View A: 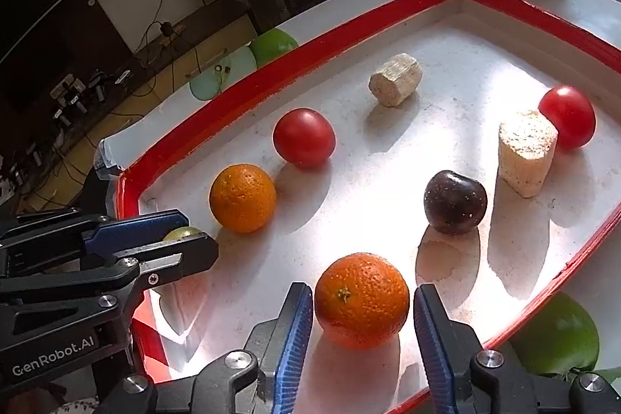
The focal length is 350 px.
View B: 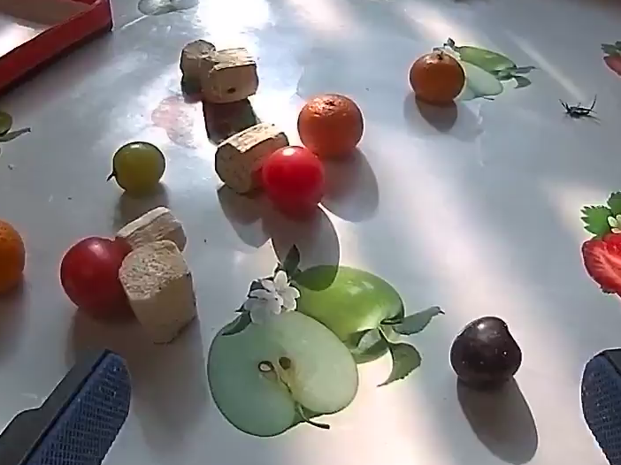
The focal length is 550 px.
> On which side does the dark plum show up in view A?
right
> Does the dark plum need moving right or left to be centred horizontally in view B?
left
